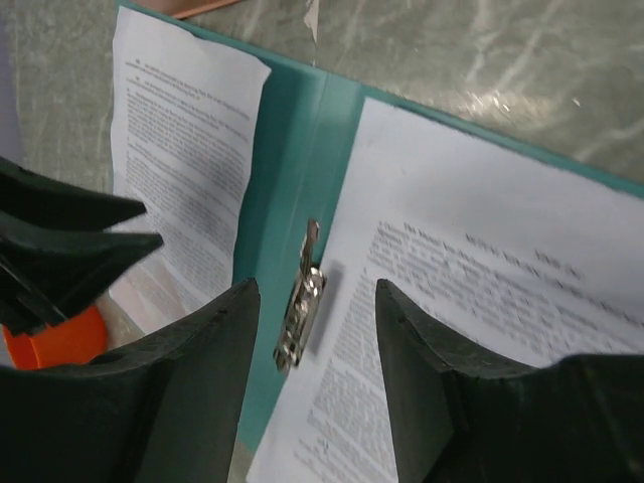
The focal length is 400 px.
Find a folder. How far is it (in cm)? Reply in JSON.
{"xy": [312, 106], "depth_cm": 22.5}
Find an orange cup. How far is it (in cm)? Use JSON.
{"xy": [70, 342], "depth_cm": 44.1}
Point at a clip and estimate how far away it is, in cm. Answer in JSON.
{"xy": [309, 284], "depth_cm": 23.0}
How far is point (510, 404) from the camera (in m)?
0.044
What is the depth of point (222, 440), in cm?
10.2
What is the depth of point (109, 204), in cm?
27.8
